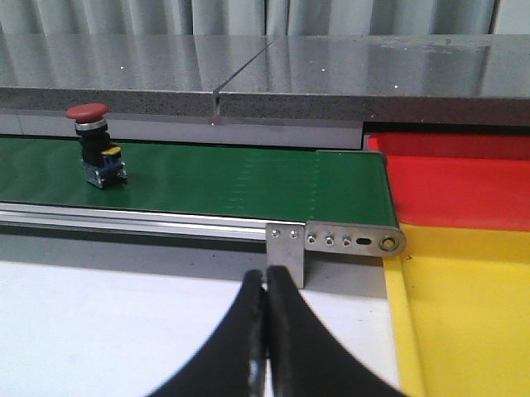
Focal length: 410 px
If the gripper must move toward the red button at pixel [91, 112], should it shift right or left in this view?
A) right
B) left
B
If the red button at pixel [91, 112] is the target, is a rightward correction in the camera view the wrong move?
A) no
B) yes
B
